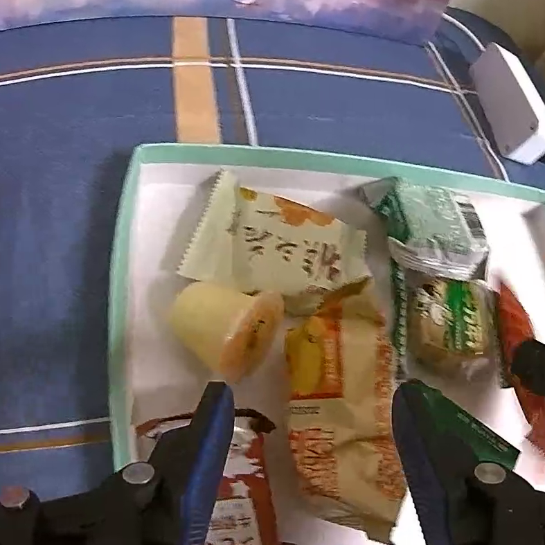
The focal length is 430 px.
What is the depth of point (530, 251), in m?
0.290
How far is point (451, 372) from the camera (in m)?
0.218
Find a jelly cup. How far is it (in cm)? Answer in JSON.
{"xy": [228, 327], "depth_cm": 15.8}
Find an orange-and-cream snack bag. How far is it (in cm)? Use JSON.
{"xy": [342, 419], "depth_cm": 14.7}
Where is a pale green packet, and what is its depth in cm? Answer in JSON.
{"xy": [270, 237], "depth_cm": 20.3}
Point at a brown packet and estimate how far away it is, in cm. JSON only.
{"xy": [235, 509], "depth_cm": 14.5}
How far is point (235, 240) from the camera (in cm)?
20.1
